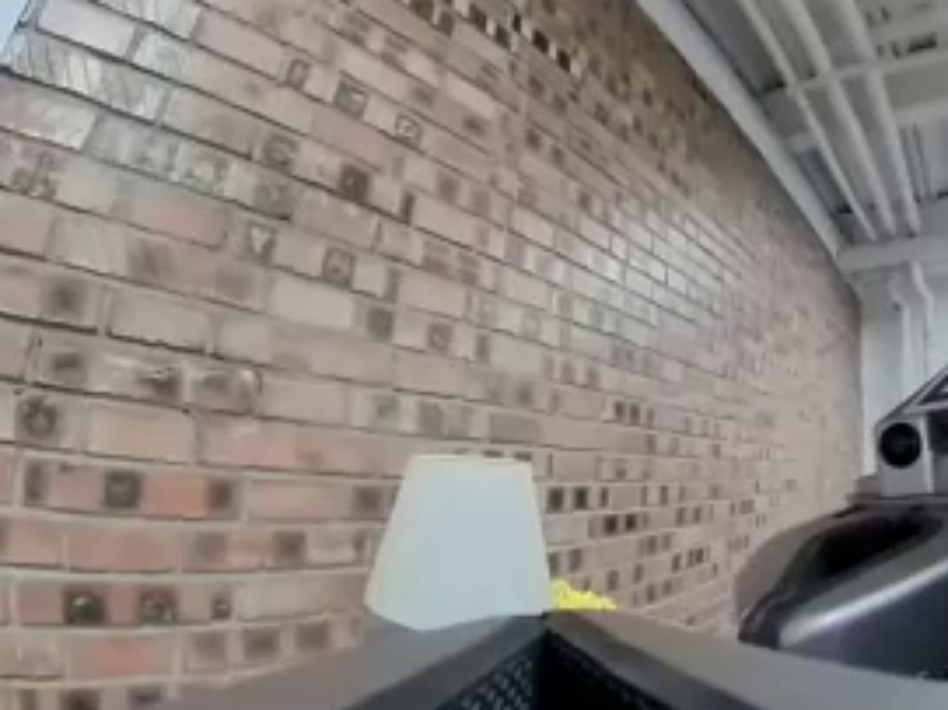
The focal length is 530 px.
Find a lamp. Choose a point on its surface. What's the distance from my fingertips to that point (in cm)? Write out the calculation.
Where the fingertips would meet: at (562, 590), depth ≈ 11.0 cm
Lamp: at (460, 536), depth ≈ 51.5 cm
Ahead = object depth − fingertip depth = 51.5 − 11.0 = 40.5 cm
Right of the fingertips ≈ -7.5 cm
Down from the fingertips ≈ 13.9 cm
Straight-line distance = √(ahead² + right² + down²) = √(40.5² + (-7.5)² + 13.9²) = 43.5 cm
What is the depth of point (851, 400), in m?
3.076
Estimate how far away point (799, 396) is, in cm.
212.9
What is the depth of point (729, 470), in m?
1.521
